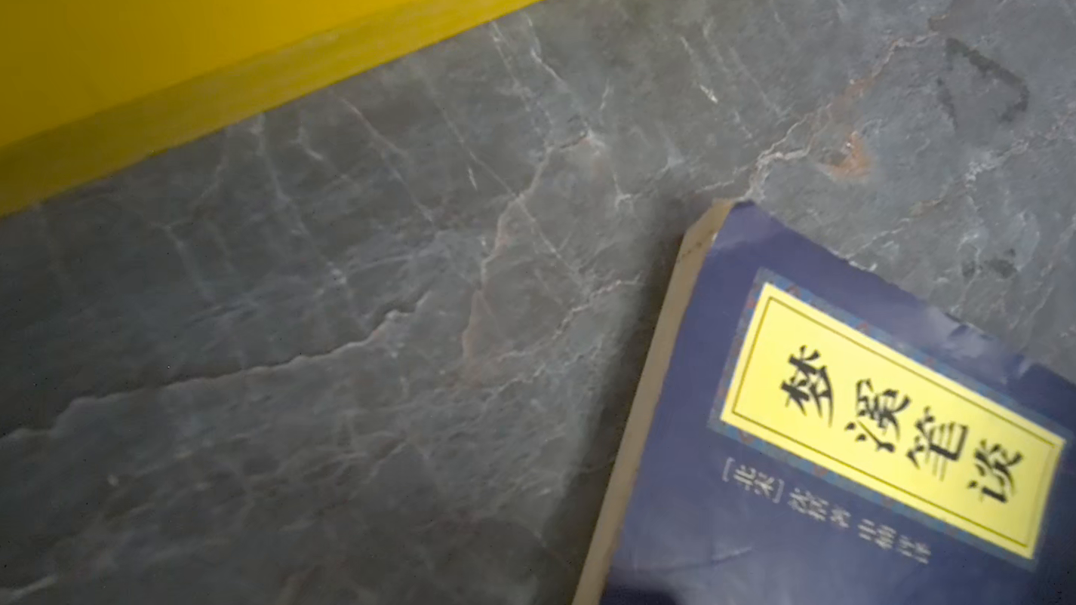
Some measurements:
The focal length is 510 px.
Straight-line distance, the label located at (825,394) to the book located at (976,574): five centimetres.
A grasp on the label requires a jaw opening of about three centimetres.
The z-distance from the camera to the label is eleven centimetres.
